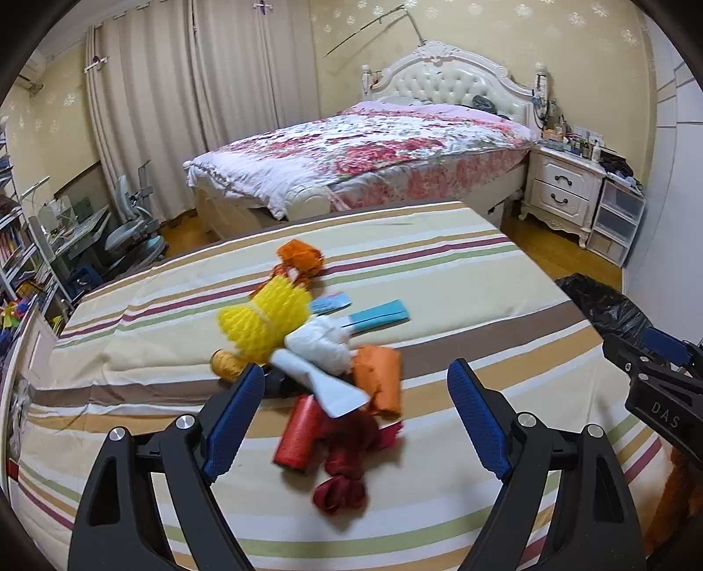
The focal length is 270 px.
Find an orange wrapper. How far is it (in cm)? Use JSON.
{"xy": [377, 365], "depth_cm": 18.4}
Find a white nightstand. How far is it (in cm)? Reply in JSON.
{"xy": [562, 189], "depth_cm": 122.0}
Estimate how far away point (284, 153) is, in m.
0.796
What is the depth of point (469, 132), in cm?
101.5
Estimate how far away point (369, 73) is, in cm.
215.3
